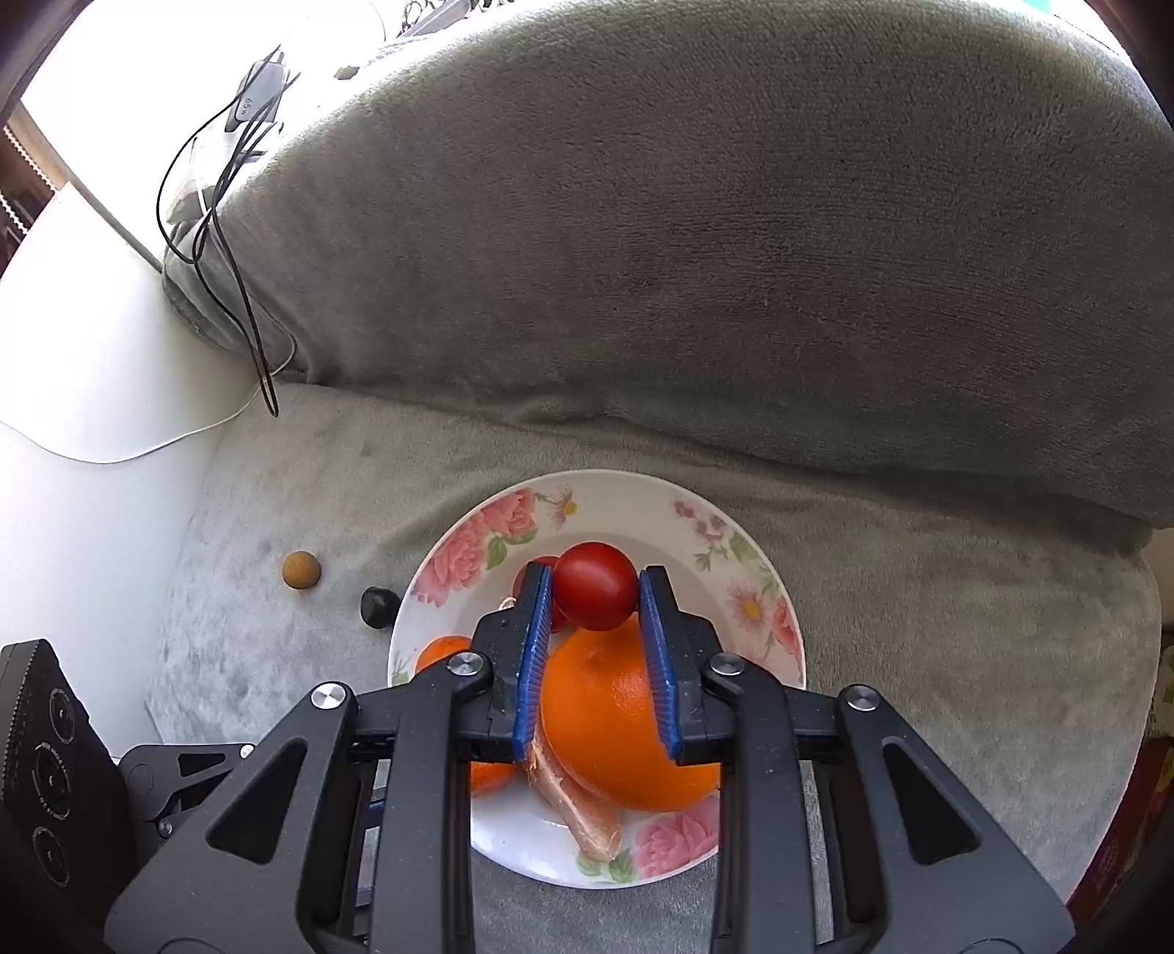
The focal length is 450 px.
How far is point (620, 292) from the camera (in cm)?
15.5
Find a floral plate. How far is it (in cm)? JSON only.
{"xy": [704, 505], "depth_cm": 17.2}
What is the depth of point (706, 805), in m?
0.128
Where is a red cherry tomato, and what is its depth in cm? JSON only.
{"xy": [594, 585], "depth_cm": 11.4}
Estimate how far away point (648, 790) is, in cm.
11.1
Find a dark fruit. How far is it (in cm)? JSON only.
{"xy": [378, 607], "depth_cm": 22.1}
